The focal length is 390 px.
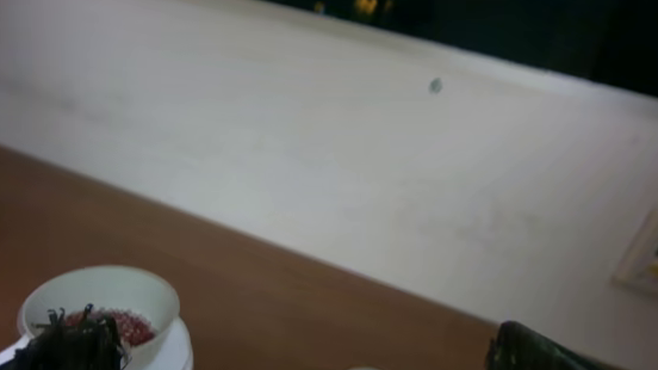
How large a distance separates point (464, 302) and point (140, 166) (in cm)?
63.6

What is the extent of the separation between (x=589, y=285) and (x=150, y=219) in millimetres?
721

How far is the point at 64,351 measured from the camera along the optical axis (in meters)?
0.071

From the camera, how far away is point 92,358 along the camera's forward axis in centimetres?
7.8

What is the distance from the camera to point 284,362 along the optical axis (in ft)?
1.429

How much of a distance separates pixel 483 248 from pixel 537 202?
0.348 ft

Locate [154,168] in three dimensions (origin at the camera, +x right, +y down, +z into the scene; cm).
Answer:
(-33.1, -3.0, 71.6)

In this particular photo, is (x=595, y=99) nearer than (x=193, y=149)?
Yes

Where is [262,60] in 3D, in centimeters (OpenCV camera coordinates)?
(-10.8, -20.2, 62.8)

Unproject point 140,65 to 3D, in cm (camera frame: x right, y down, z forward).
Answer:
(-33.5, -21.2, 67.2)

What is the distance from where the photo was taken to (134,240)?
1.917 ft

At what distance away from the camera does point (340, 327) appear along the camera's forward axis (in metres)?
0.526

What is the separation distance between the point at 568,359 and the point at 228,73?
2.134 feet

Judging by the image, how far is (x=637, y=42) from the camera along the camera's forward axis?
1.758ft

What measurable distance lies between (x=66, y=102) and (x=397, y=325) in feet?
2.371

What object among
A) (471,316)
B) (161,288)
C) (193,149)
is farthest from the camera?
(193,149)

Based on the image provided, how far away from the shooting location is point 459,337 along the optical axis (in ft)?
1.912

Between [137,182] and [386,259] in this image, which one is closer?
[386,259]

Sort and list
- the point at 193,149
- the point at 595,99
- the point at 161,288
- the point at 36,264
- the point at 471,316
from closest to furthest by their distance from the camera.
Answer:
the point at 161,288, the point at 36,264, the point at 595,99, the point at 471,316, the point at 193,149

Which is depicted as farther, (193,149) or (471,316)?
(193,149)

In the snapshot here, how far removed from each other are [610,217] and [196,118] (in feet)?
2.208

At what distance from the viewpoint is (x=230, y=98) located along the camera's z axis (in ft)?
2.148

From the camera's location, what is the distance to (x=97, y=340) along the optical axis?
0.080 meters
